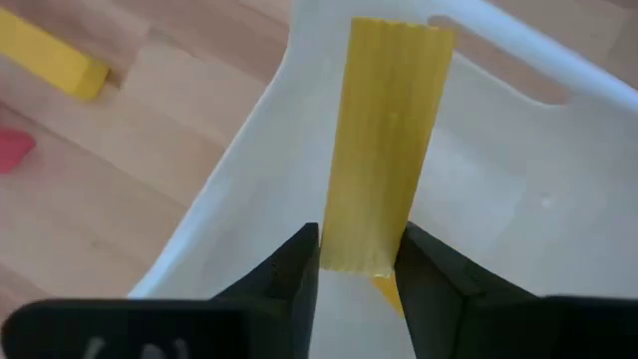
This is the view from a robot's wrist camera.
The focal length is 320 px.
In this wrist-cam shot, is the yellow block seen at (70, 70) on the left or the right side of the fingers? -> left
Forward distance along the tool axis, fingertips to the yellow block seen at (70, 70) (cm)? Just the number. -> 10.3
